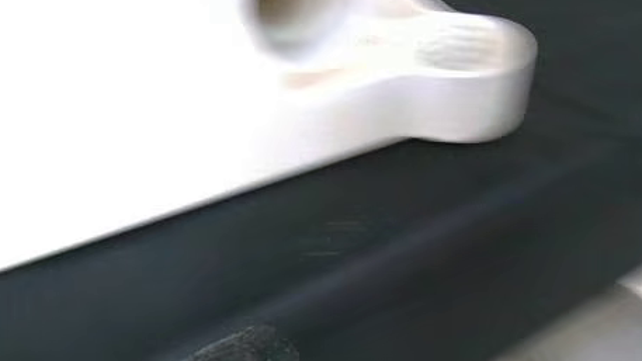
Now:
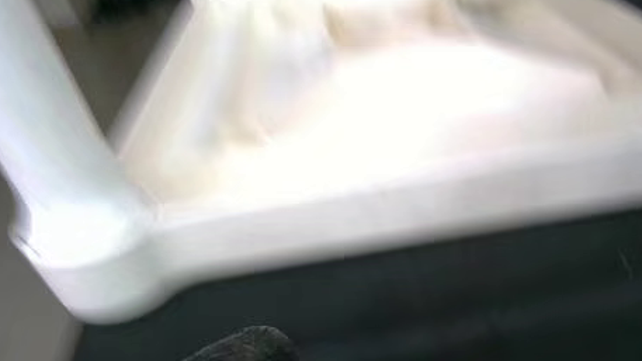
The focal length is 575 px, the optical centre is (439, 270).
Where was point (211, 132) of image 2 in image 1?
out of view
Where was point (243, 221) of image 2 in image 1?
out of view
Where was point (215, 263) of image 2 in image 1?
out of view
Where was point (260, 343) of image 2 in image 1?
on the gripper
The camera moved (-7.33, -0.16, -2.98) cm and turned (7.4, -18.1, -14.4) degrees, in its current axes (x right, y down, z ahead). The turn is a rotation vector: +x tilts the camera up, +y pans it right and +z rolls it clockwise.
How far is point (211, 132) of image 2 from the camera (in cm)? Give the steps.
Match in image 1: out of view, so can't triangulate
Estimated depth ≈ 32.0 cm
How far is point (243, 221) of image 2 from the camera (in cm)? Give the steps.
Match in image 1: out of view, so can't triangulate
Estimated depth ≈ 23.6 cm
